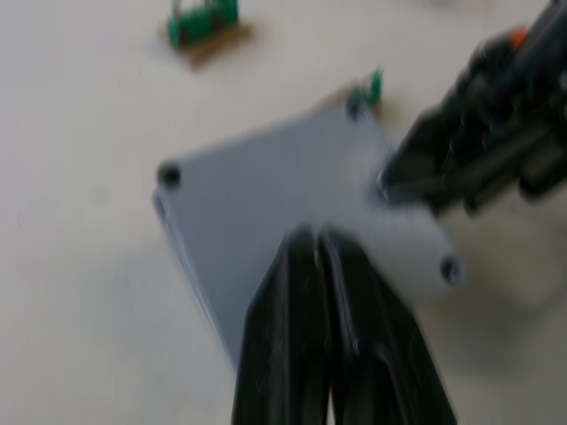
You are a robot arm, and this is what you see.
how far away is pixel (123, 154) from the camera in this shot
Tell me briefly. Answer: About 0.17 metres from the camera.
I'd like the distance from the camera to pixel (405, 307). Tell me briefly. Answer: About 0.07 metres from the camera.
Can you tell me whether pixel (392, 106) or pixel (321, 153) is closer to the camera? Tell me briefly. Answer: Going with pixel (321, 153).
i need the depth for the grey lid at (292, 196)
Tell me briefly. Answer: 0.11 metres or so.
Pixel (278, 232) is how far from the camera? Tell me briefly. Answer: Maybe 0.10 metres.
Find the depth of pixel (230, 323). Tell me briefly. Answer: Estimated at 0.09 metres.
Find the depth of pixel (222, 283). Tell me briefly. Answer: About 0.09 metres.
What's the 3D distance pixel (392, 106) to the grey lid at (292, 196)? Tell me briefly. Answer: Looks like 0.14 metres.
